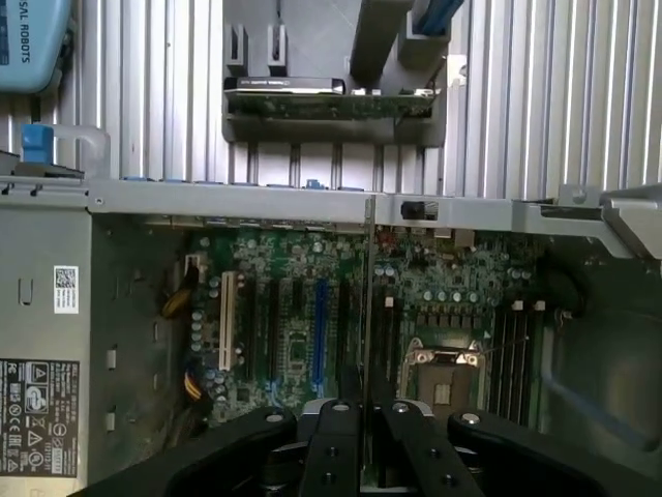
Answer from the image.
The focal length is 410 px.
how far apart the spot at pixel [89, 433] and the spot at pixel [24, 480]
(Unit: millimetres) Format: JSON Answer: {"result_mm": 41}
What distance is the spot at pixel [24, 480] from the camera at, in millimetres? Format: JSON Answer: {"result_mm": 218}
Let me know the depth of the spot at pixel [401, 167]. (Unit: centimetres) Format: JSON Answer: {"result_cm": 38.7}
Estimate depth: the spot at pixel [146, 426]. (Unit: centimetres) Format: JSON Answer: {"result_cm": 29.7}
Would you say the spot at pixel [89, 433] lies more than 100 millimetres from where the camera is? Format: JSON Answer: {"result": true}
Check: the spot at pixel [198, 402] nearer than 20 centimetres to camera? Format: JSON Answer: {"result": false}
